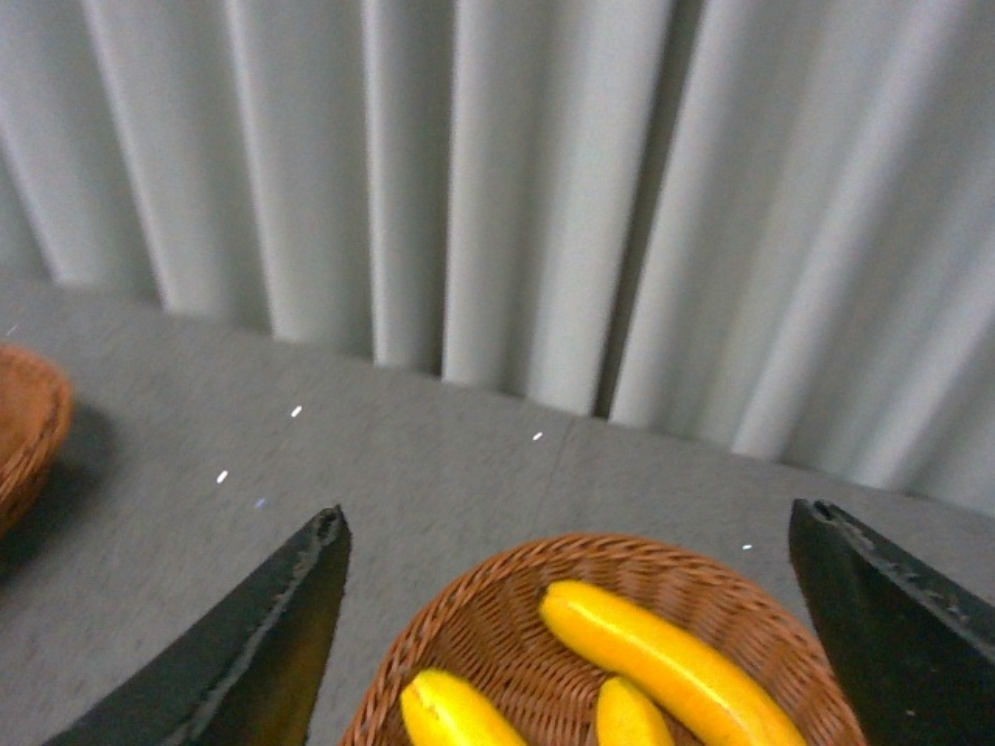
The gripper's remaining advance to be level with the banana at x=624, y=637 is 155 mm.
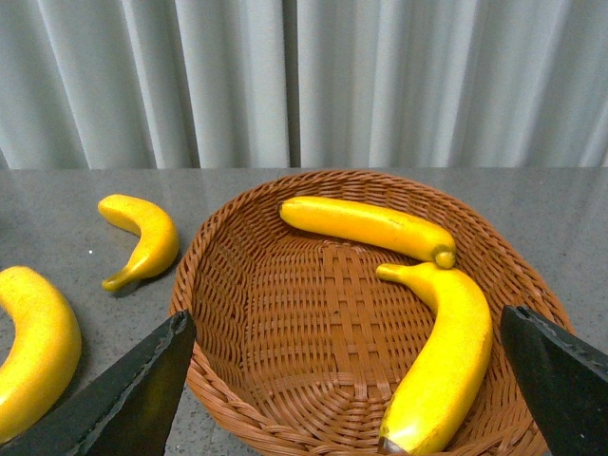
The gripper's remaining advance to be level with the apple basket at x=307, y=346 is 126 mm.
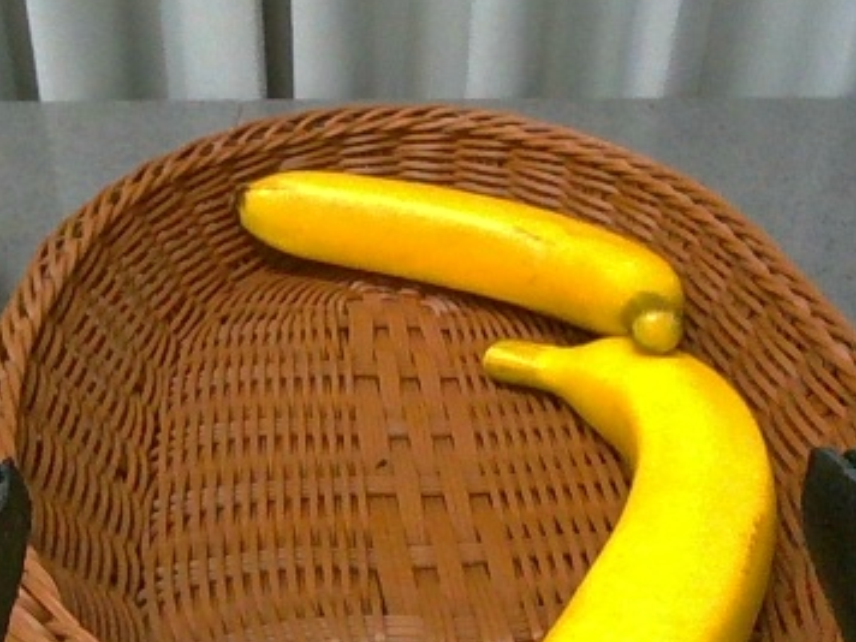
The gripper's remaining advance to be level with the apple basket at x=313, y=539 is 131 mm.
